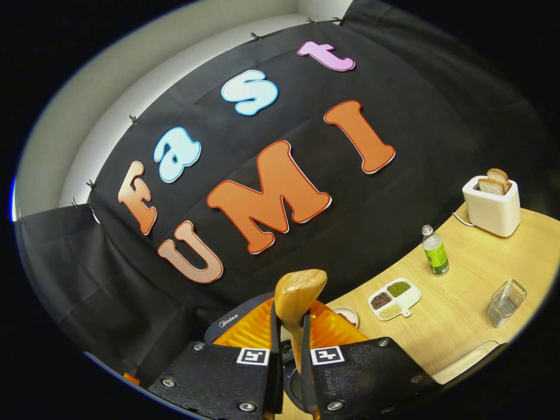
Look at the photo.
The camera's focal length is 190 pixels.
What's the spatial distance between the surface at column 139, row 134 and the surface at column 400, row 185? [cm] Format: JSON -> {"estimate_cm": 117.7}
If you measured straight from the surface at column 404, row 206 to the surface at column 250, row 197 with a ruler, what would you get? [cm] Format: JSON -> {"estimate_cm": 58.4}
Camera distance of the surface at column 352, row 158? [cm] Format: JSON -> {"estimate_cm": 59.2}
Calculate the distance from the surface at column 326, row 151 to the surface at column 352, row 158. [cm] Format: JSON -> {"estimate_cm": 9.5}
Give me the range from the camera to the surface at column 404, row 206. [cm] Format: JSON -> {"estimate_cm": 60.7}
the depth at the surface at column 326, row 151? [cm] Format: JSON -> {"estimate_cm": 59.4}
